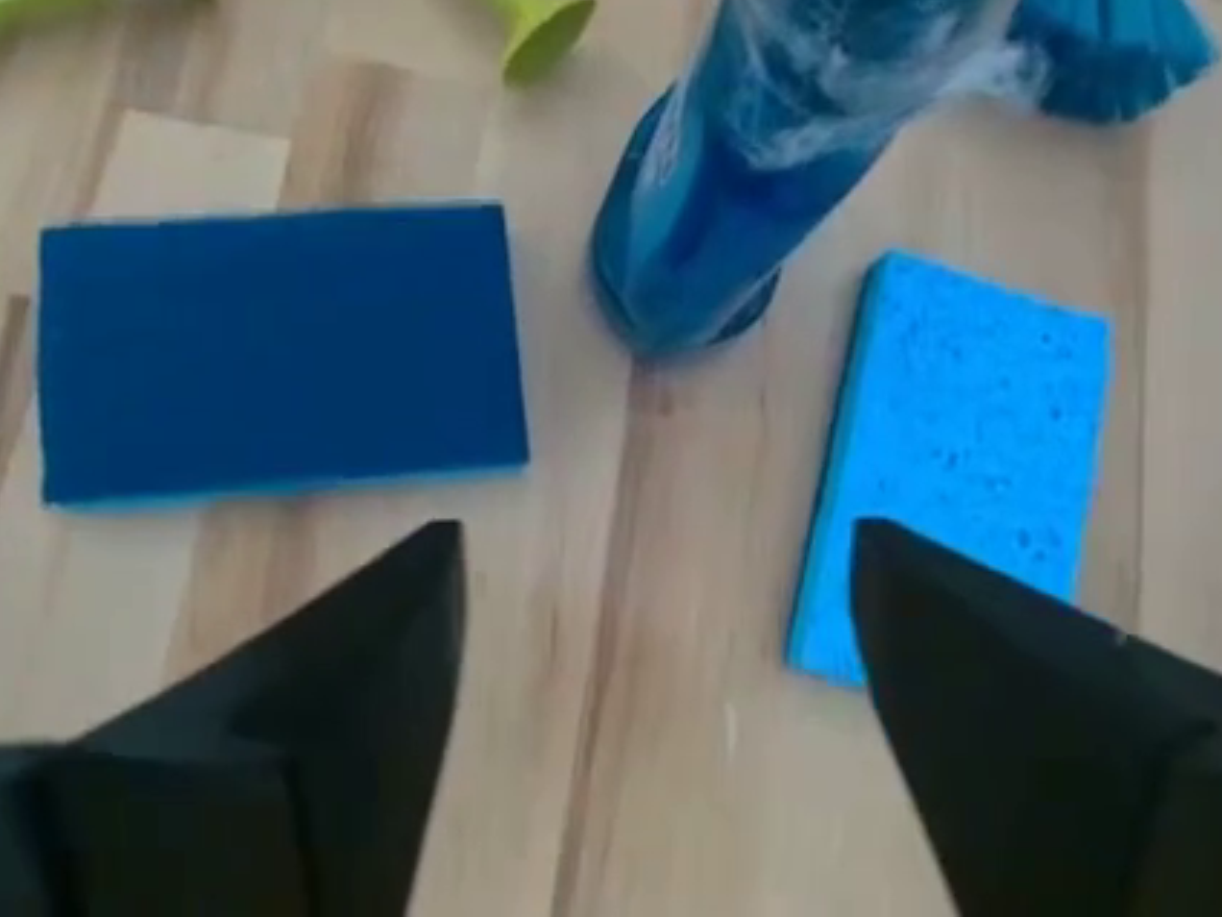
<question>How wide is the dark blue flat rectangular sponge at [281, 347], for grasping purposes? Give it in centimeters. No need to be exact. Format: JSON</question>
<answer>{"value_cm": 6}</answer>
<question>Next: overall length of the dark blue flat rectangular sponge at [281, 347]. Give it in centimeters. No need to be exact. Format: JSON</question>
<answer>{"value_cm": 10}</answer>
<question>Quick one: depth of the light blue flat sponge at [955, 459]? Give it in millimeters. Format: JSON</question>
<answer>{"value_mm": 221}</answer>
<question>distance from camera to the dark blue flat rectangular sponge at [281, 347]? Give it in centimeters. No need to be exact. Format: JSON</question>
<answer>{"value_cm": 21}</answer>
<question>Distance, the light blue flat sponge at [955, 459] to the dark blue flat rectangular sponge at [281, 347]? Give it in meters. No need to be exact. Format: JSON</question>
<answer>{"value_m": 0.16}</answer>
